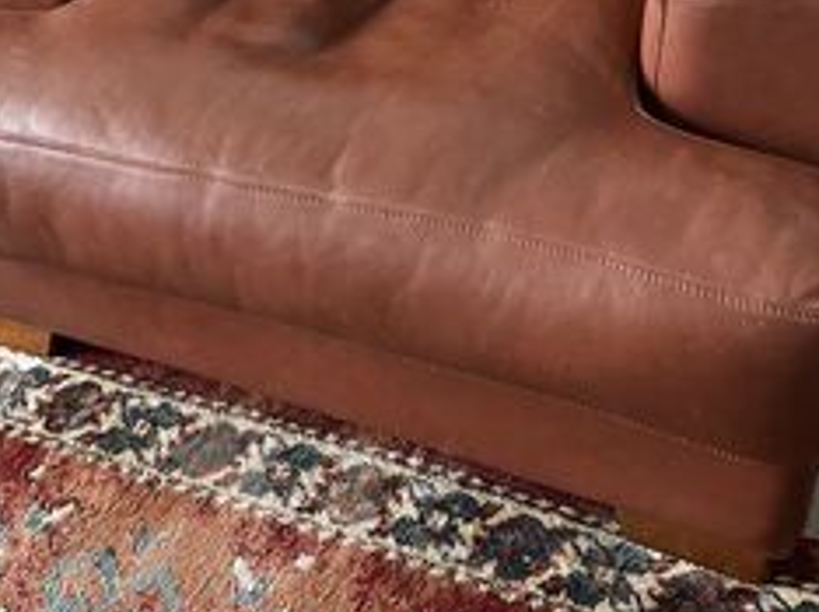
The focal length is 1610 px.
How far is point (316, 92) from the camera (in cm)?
127.6
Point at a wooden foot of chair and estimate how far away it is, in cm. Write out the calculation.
Position in the image: (698, 547)
Opposite edges: (617, 519), (771, 568)
Size in the image = √((771 - 617)² + (568 - 519)²) = 162 px
Real size ≈ 13.3 cm
Depth = focal length · real size / size in the image = 1610 · 13.3 / 162 = 132.2 cm
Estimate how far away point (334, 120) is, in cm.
125.0
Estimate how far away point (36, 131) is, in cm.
129.7
